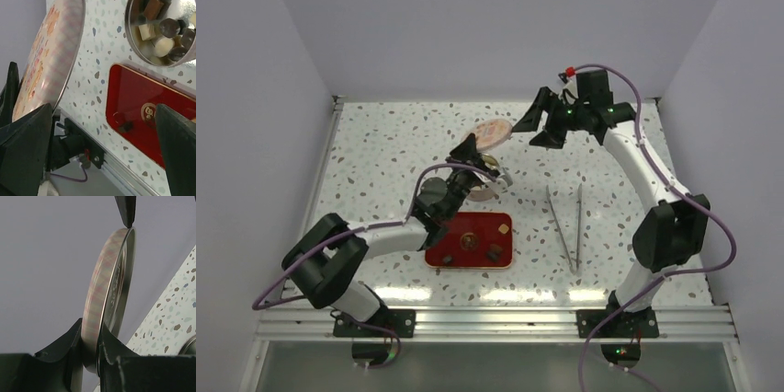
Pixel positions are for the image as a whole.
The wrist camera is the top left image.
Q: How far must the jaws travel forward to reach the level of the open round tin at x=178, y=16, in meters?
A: ~0.228 m
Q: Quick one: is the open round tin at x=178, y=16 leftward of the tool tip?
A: No
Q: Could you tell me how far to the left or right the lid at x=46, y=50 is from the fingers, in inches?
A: Left 1.6 in
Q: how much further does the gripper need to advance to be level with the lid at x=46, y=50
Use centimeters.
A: ~3.6 cm
